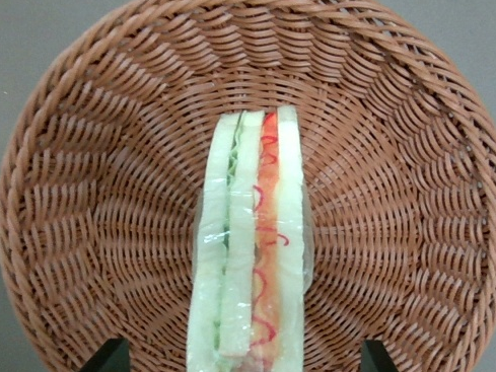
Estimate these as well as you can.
Q: Please check if the fingers are aligned to the sandwich seen at <250, 266> within 10 millimetres.
A: No.
Q: Gripper-to-basket seen at <72, 174> alignment offset, please. In mm, please. Roughly is fine. Answer in a sentence.
A: The alignment correction needed for the basket seen at <72, 174> in the gripper's frame is 113 millimetres to the left and 66 millimetres up.
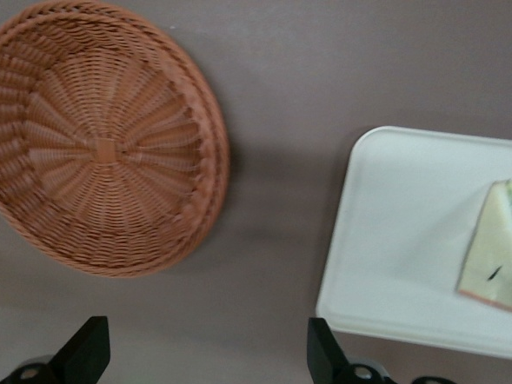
Q: Gripper-to-wicker basket seen at <95, 139> alignment offset, please. In mm, please. Roughly is fine. Answer in a sentence.
A: The alignment correction needed for the wicker basket seen at <95, 139> in the gripper's frame is 151 millimetres to the left and 99 millimetres up.
